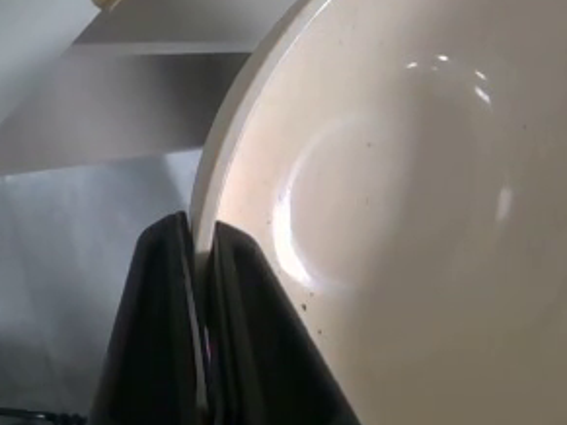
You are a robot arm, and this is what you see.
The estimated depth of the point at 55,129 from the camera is 25 in.
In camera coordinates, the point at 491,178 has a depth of 7 in.
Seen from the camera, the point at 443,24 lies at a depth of 6 in.
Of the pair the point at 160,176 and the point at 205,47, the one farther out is the point at 160,176.
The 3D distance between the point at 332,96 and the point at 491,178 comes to 2 in.
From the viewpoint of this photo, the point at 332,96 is 6 in away.
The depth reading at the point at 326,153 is 6 in.
